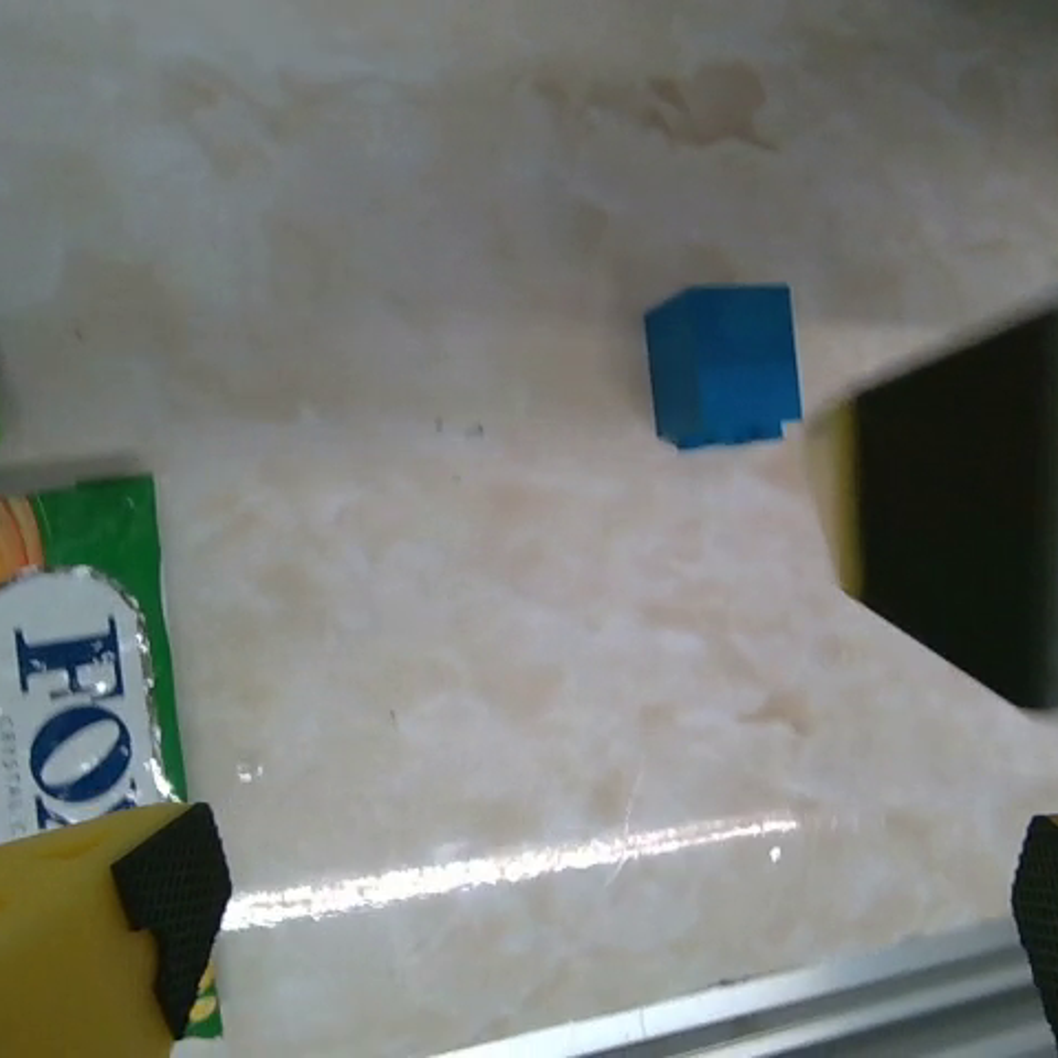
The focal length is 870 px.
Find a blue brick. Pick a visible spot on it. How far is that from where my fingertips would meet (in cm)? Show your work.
Where the fingertips would meet: pixel (621, 852), depth ≈ 9.4 cm
Blue brick: pixel (724, 369), depth ≈ 23.5 cm
Forward = object depth - fingertip depth = 23.5 - 9.4 = 14.1 cm
Right of the fingertips ≈ 2.9 cm
Down from the fingertips ≈ -8.0 cm
Total distance = √(forward² + right² + down²) = √(14.1² + 2.9² + (-8.0)²) = 16.5 cm
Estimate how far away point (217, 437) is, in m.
0.221
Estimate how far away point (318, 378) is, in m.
0.229
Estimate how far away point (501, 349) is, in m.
0.246
